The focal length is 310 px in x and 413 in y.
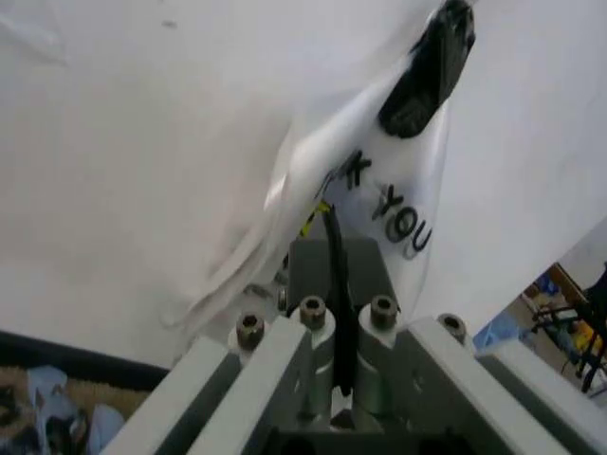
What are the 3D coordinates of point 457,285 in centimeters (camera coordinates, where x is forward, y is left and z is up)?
(58.9, -29.7, -7.9)

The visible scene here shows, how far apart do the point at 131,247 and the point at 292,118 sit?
0.240 m

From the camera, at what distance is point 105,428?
0.460 m

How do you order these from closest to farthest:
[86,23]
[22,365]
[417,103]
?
[86,23]
[417,103]
[22,365]

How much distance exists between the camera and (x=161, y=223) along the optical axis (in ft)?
1.257

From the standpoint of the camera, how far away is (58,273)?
0.388m

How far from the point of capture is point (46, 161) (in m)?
0.318

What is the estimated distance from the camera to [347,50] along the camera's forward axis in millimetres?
327

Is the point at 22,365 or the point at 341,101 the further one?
the point at 22,365

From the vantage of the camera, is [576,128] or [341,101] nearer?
[341,101]

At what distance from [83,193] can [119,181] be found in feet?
0.133

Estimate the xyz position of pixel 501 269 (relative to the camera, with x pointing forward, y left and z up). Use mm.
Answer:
(594, -384, -57)

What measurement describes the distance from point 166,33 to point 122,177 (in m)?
0.134

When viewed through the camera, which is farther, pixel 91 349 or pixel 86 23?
pixel 91 349

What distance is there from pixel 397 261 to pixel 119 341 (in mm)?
425

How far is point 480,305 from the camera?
0.646m

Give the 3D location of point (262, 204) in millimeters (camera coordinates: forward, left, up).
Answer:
(398, 52, 25)

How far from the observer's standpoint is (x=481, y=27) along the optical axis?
34.4cm

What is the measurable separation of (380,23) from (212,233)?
0.274m

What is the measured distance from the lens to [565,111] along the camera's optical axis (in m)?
0.431

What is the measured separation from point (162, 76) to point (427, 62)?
10.53 inches

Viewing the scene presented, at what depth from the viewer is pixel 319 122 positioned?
0.281 m

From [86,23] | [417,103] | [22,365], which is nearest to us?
[86,23]
